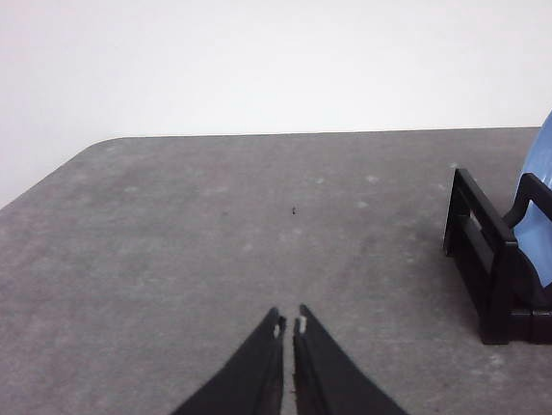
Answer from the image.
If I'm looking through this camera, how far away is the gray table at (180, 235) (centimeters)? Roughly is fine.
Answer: 45 cm
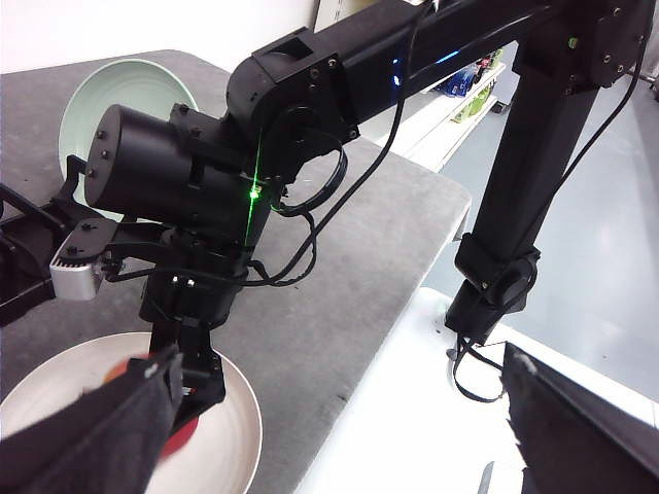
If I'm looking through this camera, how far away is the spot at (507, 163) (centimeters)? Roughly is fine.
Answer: 45 cm
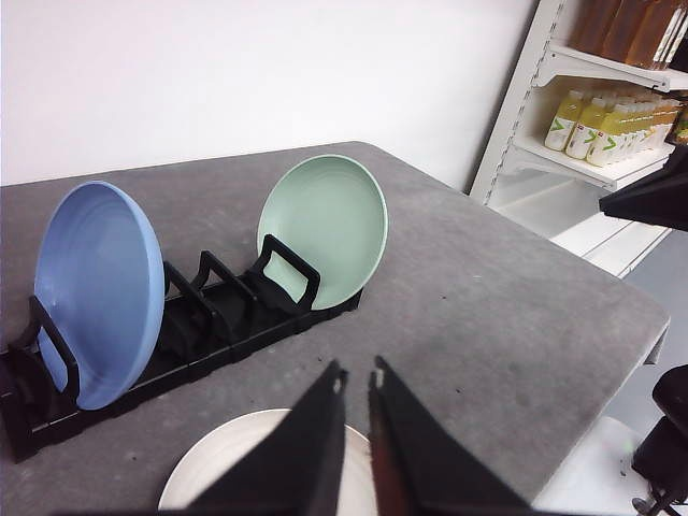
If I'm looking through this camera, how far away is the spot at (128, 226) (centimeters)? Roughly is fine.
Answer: 43 cm
